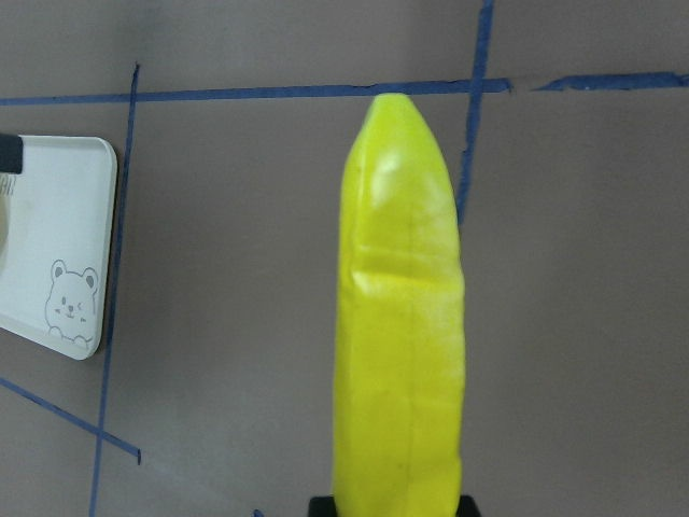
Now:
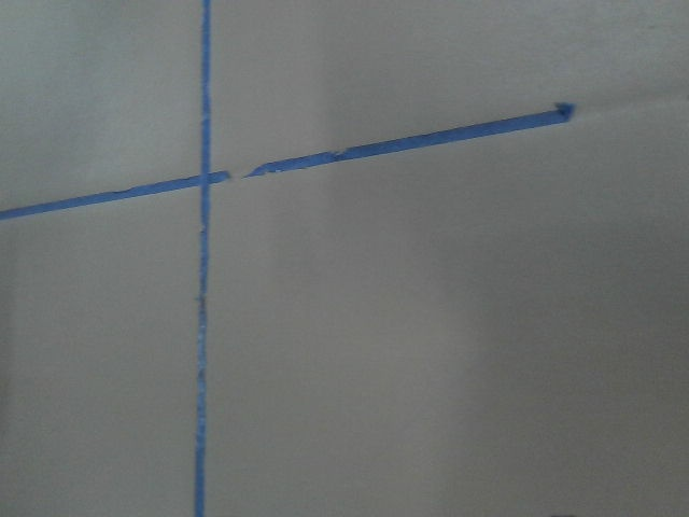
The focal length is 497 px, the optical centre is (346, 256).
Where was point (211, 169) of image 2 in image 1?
[486, 76]
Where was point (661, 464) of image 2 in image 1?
out of view
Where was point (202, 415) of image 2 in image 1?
hidden
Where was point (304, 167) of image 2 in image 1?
[627, 87]
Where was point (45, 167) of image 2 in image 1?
[267, 46]
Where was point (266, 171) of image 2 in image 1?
[568, 86]
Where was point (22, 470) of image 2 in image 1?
[224, 363]
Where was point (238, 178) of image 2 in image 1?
[523, 88]
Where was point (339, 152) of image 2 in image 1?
[688, 73]
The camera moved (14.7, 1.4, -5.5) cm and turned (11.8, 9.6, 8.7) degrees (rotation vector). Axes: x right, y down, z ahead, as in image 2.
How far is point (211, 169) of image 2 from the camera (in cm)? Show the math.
In image 1: (486, 76)
Lens distortion: small
With the camera's turn undone = (486, 76) rotated by (-11.8, -9.6, -8.7) degrees = (376, 177)
Disparity in x = 376 - 211 = 165 px
Pixels from centre = 376 - 346 = 30 px
Depth = (focal length * move right - pixels from centre * move ahead) / disparity = (497 * 14.7 - 30 * (-5.5)) / 165 = (7305.9 - (-165)) / 165 = 7470.9 / 165 = 45.3 cm
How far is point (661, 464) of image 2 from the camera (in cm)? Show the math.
In image 1: out of view, so can't triangulate
Depth: about 30.2 cm
